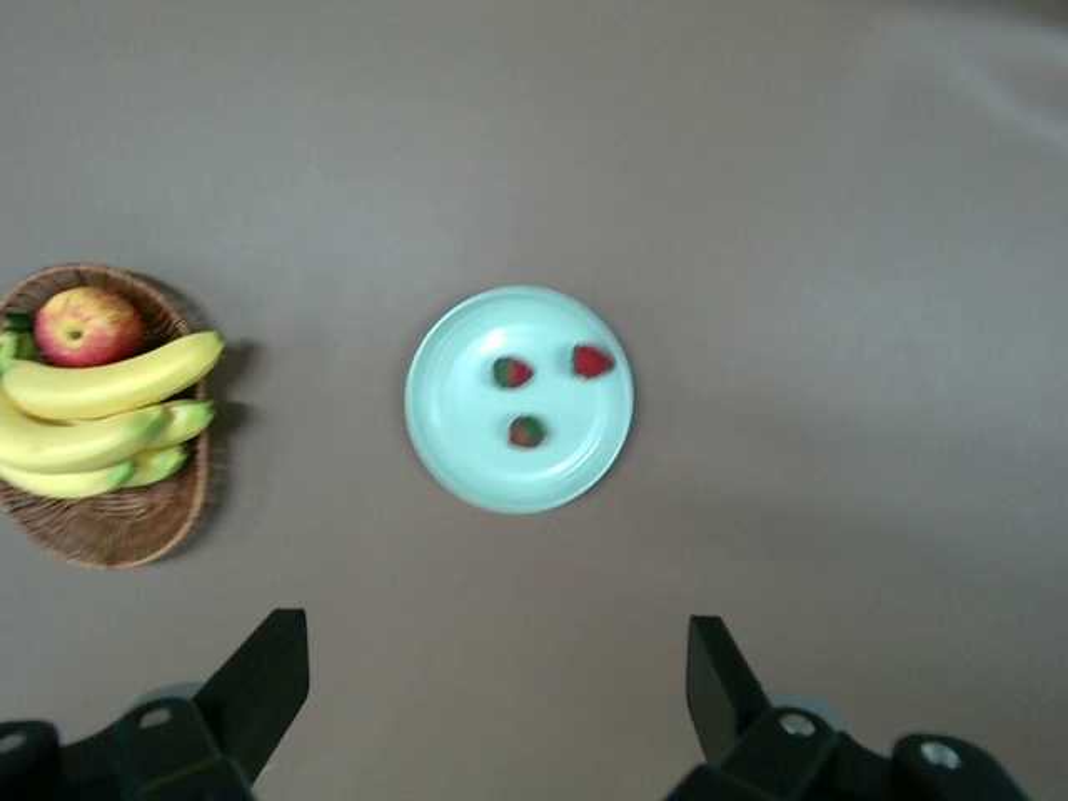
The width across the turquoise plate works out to 204 mm.
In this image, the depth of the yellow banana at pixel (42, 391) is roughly 521 mm.
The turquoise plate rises 20 mm from the work surface.
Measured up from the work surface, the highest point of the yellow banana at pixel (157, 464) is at 61 mm.
